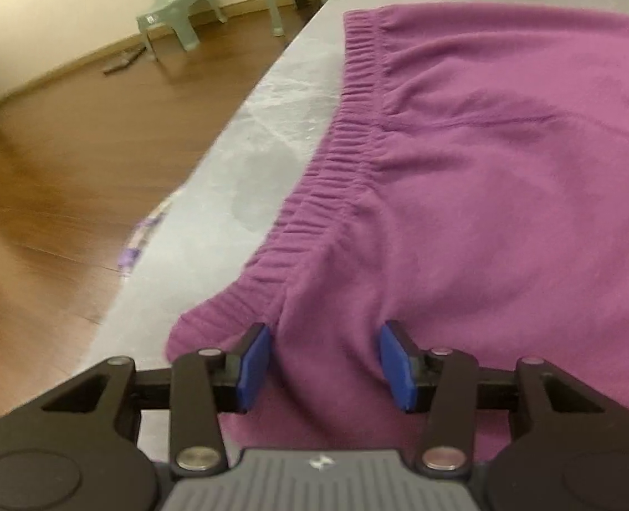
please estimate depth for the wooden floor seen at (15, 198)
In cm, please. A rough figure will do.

148 centimeters.

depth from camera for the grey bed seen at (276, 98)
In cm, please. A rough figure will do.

31 centimeters.

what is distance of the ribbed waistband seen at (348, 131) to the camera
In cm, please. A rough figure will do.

22 centimeters.

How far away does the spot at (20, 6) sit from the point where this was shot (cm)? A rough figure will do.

205 centimeters.

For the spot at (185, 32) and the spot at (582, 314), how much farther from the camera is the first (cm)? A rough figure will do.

153 centimeters.

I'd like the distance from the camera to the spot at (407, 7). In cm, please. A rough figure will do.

26 centimeters.

